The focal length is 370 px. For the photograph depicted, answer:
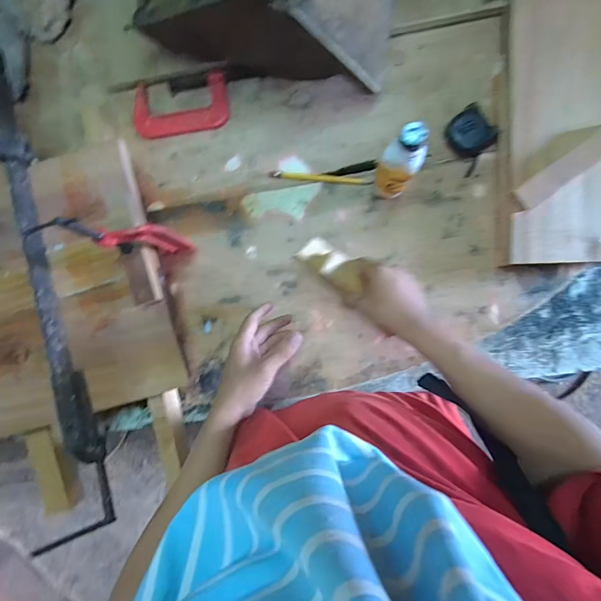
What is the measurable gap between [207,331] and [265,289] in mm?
128

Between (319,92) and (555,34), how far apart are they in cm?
36.1

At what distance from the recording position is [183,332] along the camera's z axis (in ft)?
2.17

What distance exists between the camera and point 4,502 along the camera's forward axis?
1.44 m

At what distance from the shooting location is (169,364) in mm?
599

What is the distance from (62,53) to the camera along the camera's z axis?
2.175 ft

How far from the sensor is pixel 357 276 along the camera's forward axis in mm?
517

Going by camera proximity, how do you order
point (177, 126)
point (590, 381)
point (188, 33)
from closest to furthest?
point (188, 33) < point (177, 126) < point (590, 381)

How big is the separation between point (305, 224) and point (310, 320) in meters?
0.17

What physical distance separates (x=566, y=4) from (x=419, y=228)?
0.38 m

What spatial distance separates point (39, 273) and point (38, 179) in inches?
6.28

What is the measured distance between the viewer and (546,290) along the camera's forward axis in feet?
2.05

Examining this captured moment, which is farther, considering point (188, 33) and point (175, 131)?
point (175, 131)

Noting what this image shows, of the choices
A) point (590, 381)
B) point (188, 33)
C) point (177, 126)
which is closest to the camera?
point (188, 33)

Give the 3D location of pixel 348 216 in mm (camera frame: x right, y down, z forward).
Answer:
(83, -144, 645)

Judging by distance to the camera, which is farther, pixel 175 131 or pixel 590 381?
pixel 590 381

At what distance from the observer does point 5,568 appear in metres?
1.41

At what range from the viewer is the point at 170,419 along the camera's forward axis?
2.033 feet

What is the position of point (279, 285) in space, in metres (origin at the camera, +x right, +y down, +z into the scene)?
(-0.037, -0.026, 0.659)

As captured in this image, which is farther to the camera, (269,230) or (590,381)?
(590,381)

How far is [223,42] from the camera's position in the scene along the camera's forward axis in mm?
608

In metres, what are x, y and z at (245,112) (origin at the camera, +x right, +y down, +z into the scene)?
(-0.096, -0.330, 0.656)

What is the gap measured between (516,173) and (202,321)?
1.873 ft
